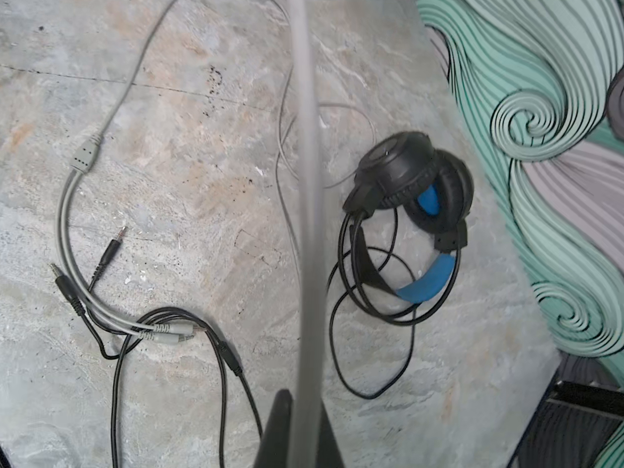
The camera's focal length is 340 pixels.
* **nearest to cam (point (528,269)|point (339,146)):** Point (339,146)
* **point (374,229) minus point (195,38) depth:** 110mm
* **point (507,248) or point (288,102) in front:** Point (288,102)
